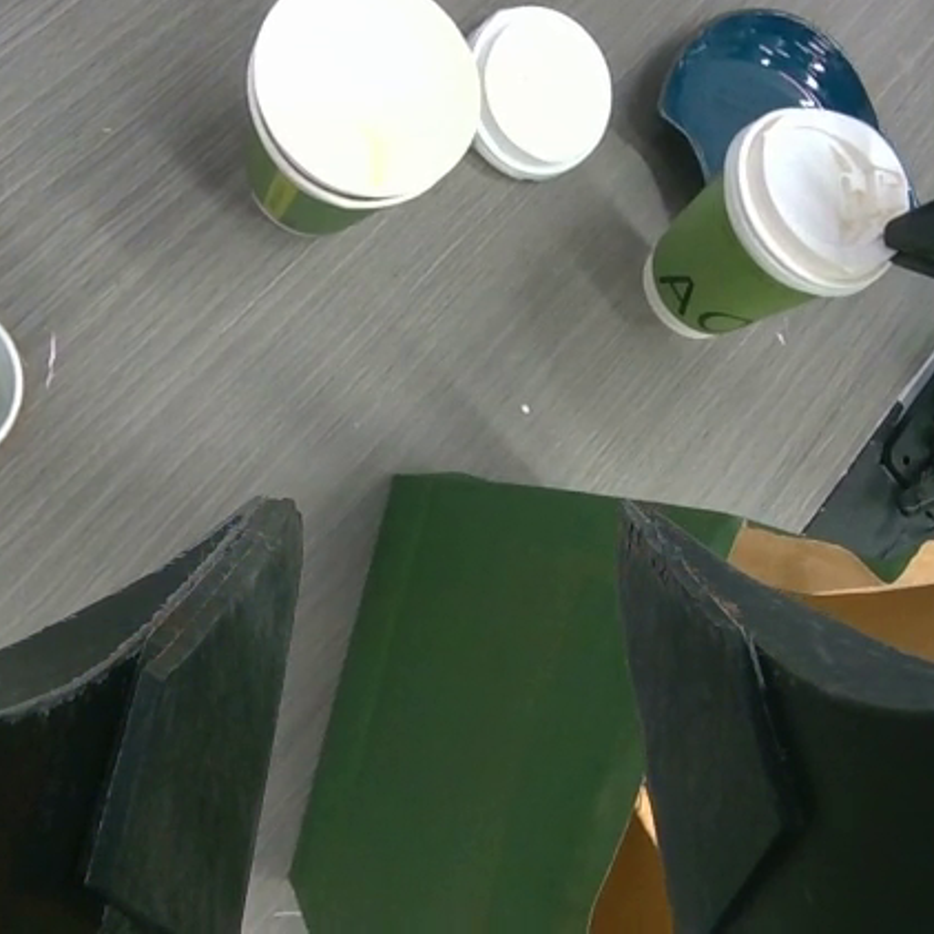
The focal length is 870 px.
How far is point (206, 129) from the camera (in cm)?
42.9
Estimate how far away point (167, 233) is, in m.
0.420
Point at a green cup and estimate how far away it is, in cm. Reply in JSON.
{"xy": [784, 231], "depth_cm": 37.0}
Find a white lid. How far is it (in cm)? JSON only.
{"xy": [366, 82], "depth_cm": 33.1}
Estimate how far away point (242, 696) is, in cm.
11.2
